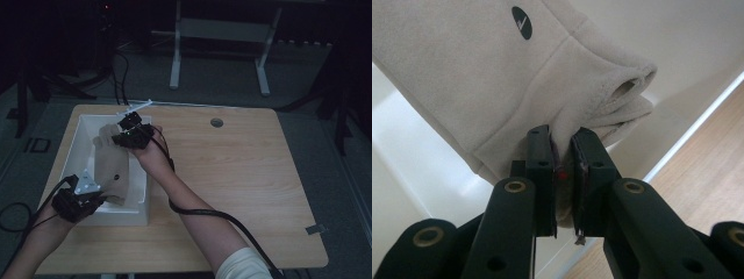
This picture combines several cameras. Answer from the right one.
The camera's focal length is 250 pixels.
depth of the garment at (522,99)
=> Around 12.0 cm.
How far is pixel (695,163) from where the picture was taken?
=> Around 20.6 cm.
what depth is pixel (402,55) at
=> Around 10.2 cm.
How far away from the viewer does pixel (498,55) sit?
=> Around 12.0 cm.
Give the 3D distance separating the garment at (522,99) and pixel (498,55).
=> Around 2.5 cm.
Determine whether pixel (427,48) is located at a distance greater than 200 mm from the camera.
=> No.
